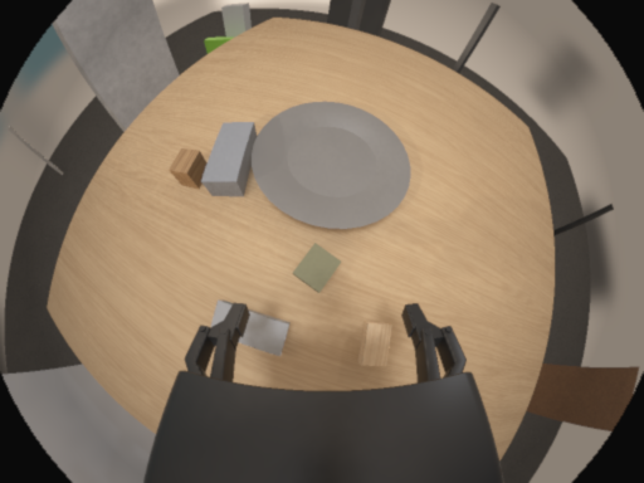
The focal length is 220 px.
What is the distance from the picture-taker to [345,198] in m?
0.260

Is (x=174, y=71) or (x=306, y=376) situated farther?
(x=174, y=71)

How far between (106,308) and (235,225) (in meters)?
0.246

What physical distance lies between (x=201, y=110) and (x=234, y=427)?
0.424 m

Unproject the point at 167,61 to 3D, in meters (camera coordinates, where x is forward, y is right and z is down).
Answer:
(0.857, -1.094, -1.281)

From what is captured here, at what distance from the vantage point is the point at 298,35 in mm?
399

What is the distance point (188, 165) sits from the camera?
8.44 inches

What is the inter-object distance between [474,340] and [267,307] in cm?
28.6

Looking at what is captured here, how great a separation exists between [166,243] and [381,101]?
42.0cm

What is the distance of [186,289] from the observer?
21.6 centimetres

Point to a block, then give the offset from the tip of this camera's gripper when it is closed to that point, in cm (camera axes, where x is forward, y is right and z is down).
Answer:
(316,268), offset (8.6, -0.8, -1.8)

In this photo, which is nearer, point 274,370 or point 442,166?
point 274,370

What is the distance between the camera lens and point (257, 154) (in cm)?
25.3

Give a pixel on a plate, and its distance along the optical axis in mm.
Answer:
(331, 165), 273 mm

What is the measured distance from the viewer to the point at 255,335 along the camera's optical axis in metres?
0.194

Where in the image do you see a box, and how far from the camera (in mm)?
(257, 330), 195 mm

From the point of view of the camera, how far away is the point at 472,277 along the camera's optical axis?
256 mm

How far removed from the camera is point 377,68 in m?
0.371

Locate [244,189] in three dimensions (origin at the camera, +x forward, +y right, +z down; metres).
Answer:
(0.251, -0.096, -0.065)

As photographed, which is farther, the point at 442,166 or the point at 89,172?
the point at 89,172
